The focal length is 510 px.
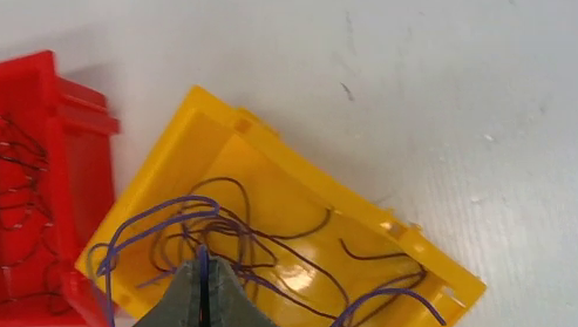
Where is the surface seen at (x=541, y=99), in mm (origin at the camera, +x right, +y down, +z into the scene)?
(138, -35, 313)

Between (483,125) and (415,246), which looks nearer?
(415,246)

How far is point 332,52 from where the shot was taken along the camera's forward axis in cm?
33.2

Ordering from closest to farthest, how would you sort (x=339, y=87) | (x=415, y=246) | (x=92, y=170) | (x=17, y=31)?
(x=415, y=246), (x=92, y=170), (x=339, y=87), (x=17, y=31)

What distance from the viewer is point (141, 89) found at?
1.144ft

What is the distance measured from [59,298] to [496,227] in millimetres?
287

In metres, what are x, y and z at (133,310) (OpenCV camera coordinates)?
(-0.082, 0.077, 0.253)

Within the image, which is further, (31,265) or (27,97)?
(31,265)

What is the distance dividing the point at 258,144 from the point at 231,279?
0.136m

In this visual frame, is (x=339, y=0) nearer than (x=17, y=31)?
Yes

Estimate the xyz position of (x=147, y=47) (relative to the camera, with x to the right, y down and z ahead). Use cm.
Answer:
(-10.1, -8.1, 35.1)

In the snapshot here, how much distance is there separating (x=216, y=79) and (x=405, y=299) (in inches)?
7.14

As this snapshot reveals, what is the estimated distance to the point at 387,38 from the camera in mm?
327

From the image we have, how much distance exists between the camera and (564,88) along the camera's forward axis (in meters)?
0.312

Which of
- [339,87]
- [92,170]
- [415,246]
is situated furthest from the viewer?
[339,87]

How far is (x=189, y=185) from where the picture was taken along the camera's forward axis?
0.315 metres

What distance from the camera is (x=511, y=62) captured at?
0.316 metres

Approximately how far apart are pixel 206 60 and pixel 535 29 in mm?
194

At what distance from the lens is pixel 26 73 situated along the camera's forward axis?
0.902 ft

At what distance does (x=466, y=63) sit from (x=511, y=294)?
0.135 meters

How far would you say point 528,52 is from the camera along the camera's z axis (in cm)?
31.5

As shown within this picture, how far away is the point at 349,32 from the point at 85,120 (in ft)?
0.566

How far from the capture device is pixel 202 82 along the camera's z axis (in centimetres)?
34.2
